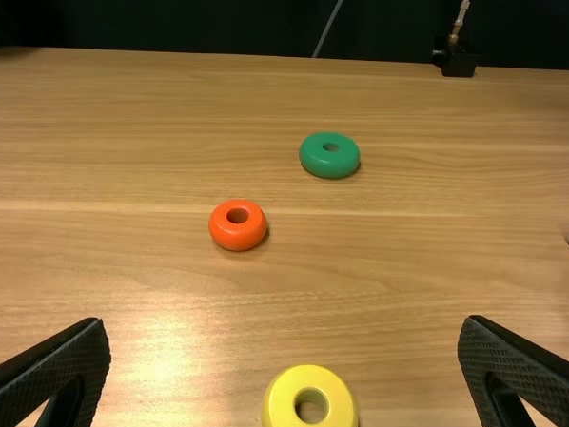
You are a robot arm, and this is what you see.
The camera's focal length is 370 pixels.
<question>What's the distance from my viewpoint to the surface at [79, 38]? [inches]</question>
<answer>22.1 inches.</answer>
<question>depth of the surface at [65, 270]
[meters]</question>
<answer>I'd say 0.255 meters.</answer>
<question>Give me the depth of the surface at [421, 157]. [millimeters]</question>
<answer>It's 386 millimeters away.</answer>
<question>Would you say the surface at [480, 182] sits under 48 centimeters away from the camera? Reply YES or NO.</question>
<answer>YES</answer>
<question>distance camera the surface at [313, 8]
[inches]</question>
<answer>21.6 inches.</answer>
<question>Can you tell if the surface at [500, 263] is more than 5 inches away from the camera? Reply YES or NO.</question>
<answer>YES</answer>
